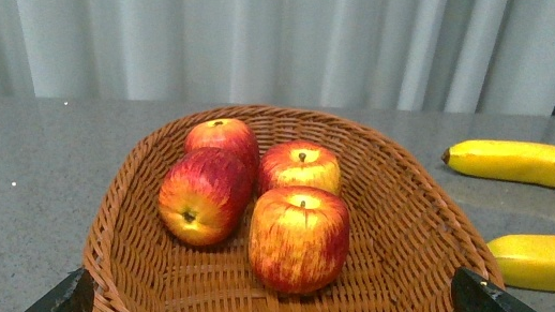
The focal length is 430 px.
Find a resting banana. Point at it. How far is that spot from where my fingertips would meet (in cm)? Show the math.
Where the fingertips would meet: at (264, 275), depth: about 10.2 cm
Resting banana: at (523, 162), depth: about 44.3 cm
Ahead = object depth - fingertip depth = 44.3 - 10.2 = 34.1 cm
Right of the fingertips: about 30.1 cm
Down from the fingertips: about -4.5 cm
Distance = sqrt(ahead^2 + right^2 + down^2) = sqrt(34.1^2 + 30.1^2 + (-4.5)^2) = 45.7 cm
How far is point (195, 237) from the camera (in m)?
0.32
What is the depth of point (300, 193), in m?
0.29
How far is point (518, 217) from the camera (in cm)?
40.3
